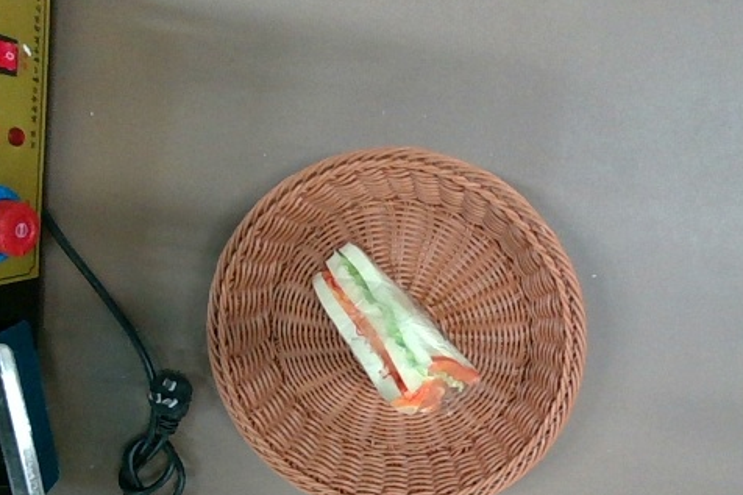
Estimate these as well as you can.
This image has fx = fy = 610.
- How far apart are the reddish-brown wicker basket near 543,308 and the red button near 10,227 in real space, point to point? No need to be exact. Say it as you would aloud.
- forty-one centimetres
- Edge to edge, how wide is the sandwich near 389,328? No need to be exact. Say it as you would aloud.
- six centimetres
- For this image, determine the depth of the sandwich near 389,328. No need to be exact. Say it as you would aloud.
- forty-two centimetres
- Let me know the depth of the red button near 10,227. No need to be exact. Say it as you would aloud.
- forty-five centimetres
